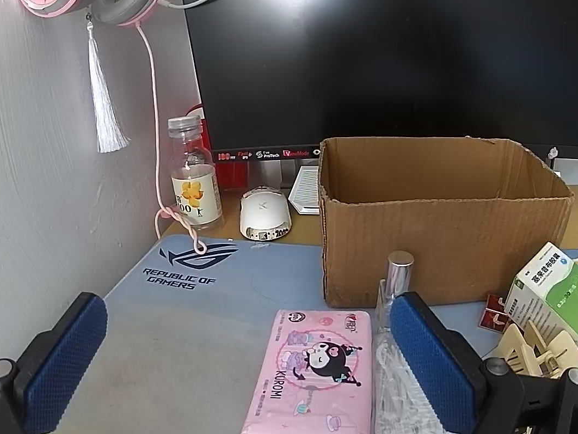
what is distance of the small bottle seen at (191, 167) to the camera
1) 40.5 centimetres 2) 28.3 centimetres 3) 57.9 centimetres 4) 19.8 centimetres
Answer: 1) 40.5 centimetres
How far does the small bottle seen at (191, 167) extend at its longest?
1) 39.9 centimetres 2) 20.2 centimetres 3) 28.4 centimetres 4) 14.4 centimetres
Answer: 4) 14.4 centimetres
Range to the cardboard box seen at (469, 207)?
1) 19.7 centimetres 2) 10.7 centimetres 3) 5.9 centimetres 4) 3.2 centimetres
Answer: 1) 19.7 centimetres
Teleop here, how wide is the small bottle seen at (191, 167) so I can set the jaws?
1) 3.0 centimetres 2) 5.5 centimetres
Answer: 2) 5.5 centimetres
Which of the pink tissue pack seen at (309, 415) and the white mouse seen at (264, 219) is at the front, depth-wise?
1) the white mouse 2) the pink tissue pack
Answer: 2) the pink tissue pack
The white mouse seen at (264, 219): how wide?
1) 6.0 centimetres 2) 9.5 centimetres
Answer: 1) 6.0 centimetres
